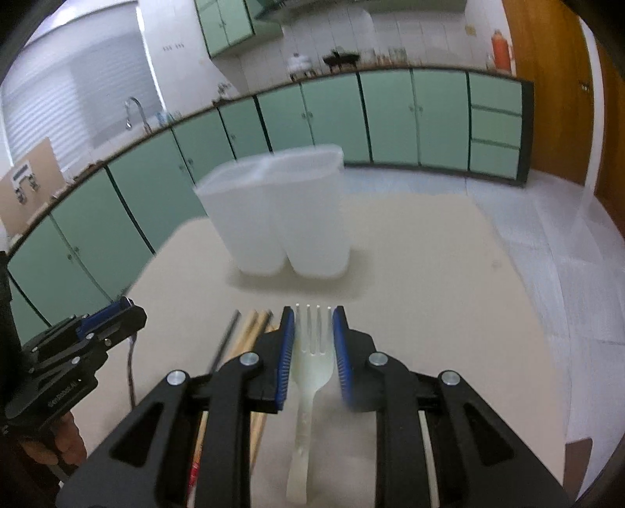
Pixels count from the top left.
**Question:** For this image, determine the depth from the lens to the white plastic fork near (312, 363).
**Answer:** 4.6 in.

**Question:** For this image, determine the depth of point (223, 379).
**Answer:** 2.7 in.

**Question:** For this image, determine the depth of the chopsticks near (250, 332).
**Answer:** 9.0 in.

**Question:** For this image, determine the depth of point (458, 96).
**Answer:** 40.6 in.

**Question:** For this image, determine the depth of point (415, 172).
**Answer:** 61.3 in.

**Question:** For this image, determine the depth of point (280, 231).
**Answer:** 9.5 in.

